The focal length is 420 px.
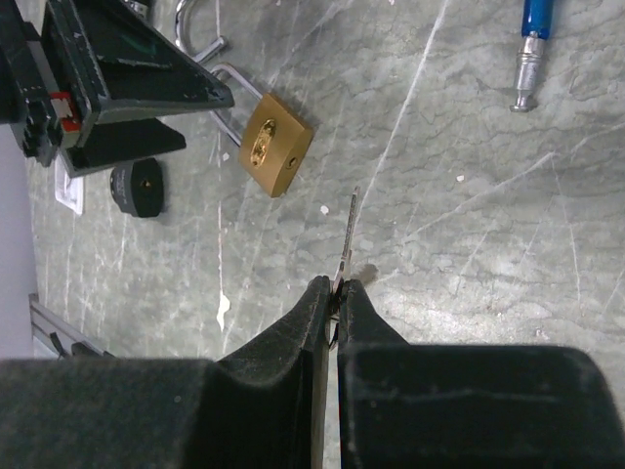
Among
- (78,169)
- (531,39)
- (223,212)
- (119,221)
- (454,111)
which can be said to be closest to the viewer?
(531,39)

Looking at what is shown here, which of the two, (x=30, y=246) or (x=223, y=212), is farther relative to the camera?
(x=30, y=246)

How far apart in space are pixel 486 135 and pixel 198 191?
259 mm

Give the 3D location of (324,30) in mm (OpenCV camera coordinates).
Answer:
(8, -129, 267)

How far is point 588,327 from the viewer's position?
0.182 metres

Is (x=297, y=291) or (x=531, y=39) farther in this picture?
(x=297, y=291)

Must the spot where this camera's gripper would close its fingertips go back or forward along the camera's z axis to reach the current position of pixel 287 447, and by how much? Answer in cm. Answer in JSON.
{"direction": "back", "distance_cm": 9.0}

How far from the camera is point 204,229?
384 millimetres

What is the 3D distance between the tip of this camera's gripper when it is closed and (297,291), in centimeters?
16.7

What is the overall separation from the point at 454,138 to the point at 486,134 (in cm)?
1.7

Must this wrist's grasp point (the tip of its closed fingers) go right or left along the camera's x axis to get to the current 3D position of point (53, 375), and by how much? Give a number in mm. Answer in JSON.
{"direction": "left", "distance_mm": 30}

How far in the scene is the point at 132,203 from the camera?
0.410 m

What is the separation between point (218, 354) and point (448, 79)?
305 mm

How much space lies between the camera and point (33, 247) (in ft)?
2.458

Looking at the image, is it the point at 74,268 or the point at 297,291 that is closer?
the point at 297,291

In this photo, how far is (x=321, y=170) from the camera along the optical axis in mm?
282

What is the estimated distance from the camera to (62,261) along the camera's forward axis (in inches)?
25.40

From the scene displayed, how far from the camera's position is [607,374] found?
179 mm

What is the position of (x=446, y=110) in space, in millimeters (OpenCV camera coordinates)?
(71, -65, 217)

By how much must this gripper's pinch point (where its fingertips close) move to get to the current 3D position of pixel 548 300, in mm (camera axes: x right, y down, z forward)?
(104, 14, 44)

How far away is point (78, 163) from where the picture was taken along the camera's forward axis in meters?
0.294

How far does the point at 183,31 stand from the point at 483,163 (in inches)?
11.41

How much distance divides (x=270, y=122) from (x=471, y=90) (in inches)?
5.38

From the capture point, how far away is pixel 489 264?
0.692 ft

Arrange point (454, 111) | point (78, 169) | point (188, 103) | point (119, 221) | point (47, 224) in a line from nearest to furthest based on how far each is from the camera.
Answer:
point (454, 111) < point (188, 103) < point (78, 169) < point (119, 221) < point (47, 224)

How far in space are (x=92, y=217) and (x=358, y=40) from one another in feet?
1.425

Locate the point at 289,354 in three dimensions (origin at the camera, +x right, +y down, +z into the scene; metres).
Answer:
(-0.004, 0.023, 0.081)
